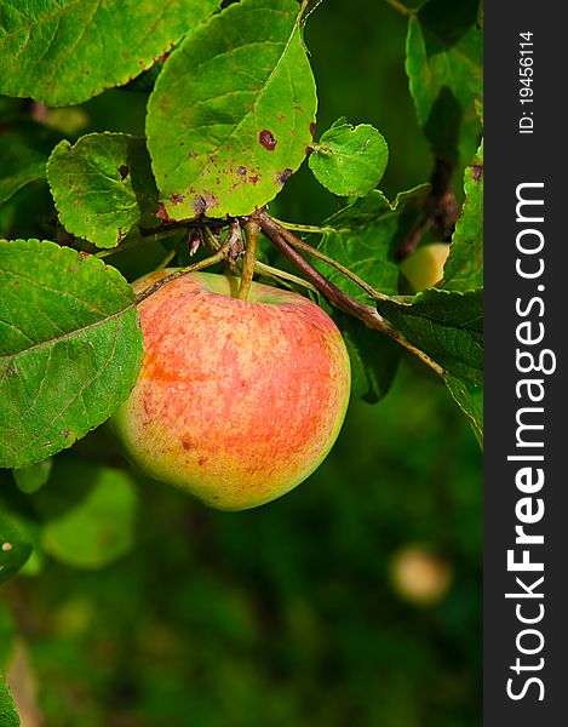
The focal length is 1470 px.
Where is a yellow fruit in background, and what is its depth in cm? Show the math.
Location: (419, 576)
Endpoints: (392, 556), (445, 594)
Apparent size = sqrt((445 - 392)**2 + (594 - 556)**2) = 65 px
Real size ~ 5.3 cm
Depth = focal length * real size / apparent size = 1470 * 5.3 / 65 = 119.9 cm
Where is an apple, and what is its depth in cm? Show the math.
Location: (234, 389)
Endpoints: (231, 278), (236, 508)
Apparent size = sqrt((236 - 231)**2 + (508 - 278)**2) = 230 px
Real size ~ 7.3 cm
Depth = focal length * real size / apparent size = 1470 * 7.3 / 230 = 46.7 cm
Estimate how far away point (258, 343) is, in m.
0.46
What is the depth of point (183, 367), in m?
0.46
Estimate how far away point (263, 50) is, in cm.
44.0
